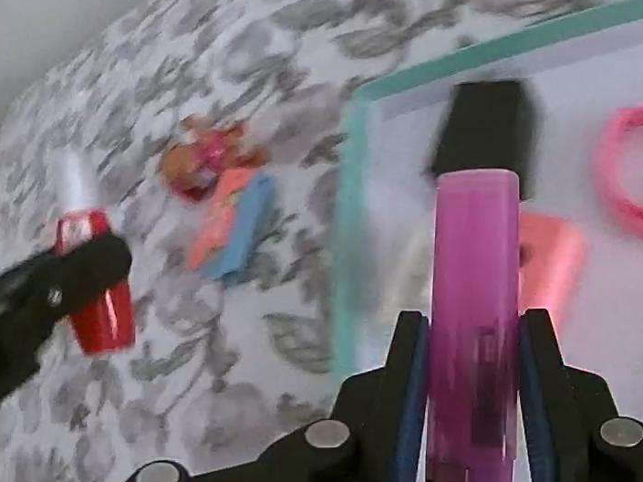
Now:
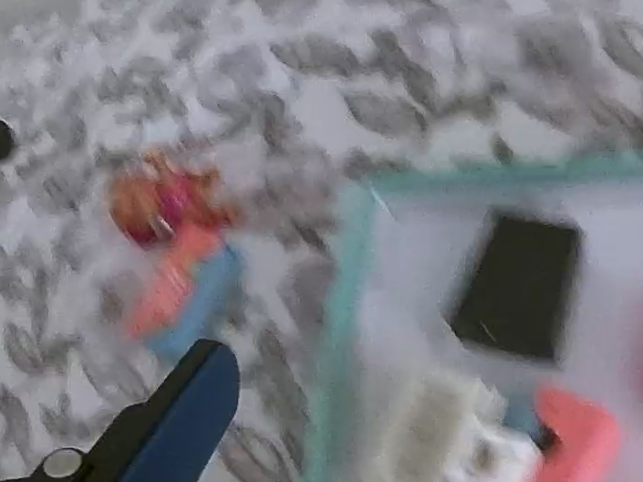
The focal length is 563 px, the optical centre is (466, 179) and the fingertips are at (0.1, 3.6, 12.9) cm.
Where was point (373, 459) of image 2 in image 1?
[386, 306]
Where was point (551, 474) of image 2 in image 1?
[525, 273]
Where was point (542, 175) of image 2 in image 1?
[489, 48]
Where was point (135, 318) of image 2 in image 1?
[194, 257]
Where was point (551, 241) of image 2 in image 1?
[499, 93]
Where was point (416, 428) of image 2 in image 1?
[416, 274]
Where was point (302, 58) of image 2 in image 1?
[299, 20]
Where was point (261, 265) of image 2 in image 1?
[289, 187]
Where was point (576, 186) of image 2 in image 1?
[523, 52]
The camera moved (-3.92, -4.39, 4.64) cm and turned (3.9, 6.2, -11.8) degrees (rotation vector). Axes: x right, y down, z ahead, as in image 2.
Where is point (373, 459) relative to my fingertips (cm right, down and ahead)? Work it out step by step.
In image 1: (386, 306)
Lens distortion: too large to triangulate
Depth: about 17.6 cm
Right of the camera: about -3.2 cm
Down from the camera: about 9.7 cm
From the fingertips = (right, down, depth) - fingertips = (-3.2, 9.7, 17.6) - (0.1, 3.6, 12.9) = (-3.3, 6.1, 4.7) cm
Would the fingertips close on that exact spot? no
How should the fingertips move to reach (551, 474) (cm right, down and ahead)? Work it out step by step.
In image 1: (525, 273)
Lens distortion: too large to triangulate
Depth: about 16.7 cm
Right of the camera: about 2.8 cm
Down from the camera: about 9.7 cm
From the fingertips = (right, down, depth) - fingertips = (2.8, 9.7, 16.7) - (0.1, 3.6, 12.9) = (2.7, 6.1, 3.8) cm
Would the fingertips close on that exact spot? no
